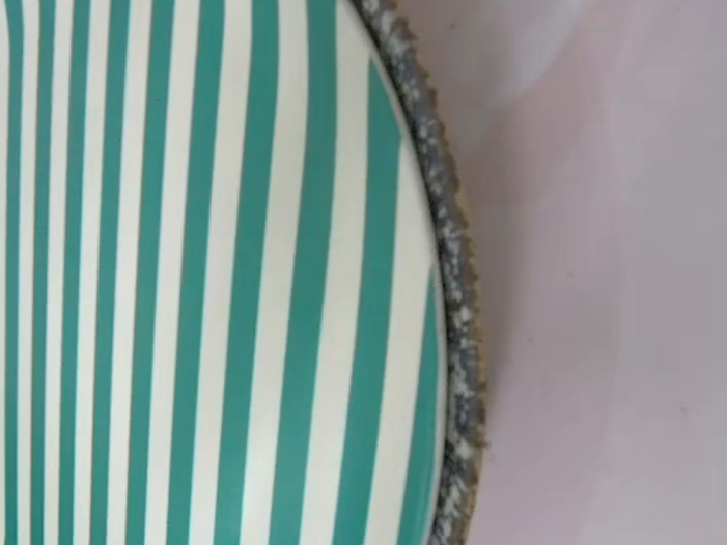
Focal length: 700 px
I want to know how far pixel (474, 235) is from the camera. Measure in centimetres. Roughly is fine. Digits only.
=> 16
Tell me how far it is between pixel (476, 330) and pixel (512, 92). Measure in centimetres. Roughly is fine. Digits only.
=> 5
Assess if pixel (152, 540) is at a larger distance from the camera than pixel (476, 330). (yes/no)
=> yes
